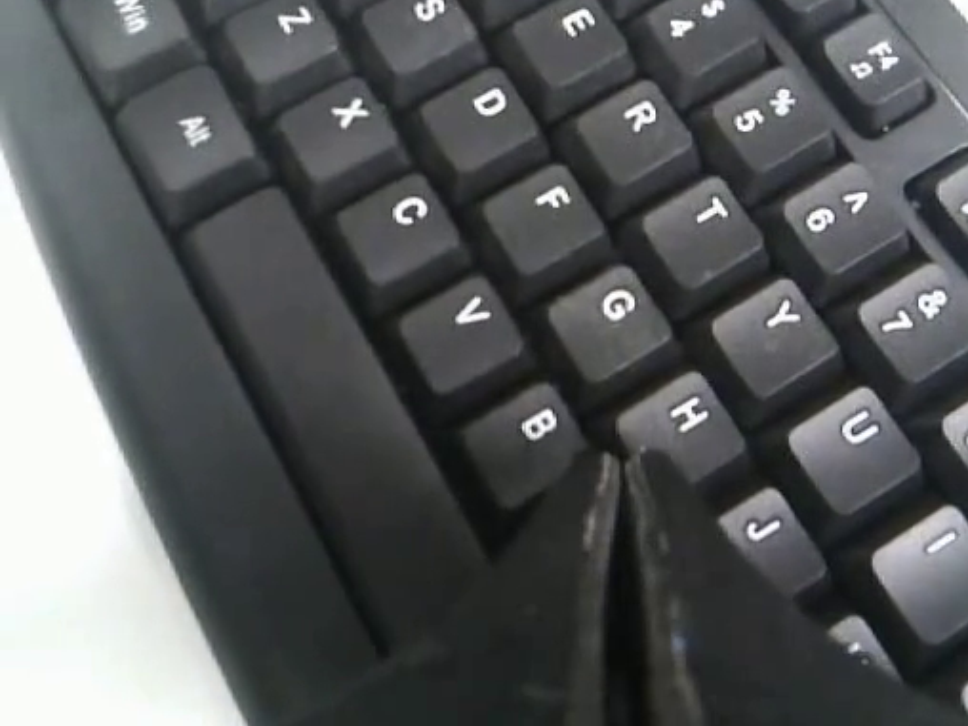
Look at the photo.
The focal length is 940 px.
* **Cam view up-or-down from the gripper axis for the keyboard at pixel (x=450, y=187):** up
* **the keyboard range from camera:** 13.9 centimeters
* **the keyboard left/right of gripper:** left
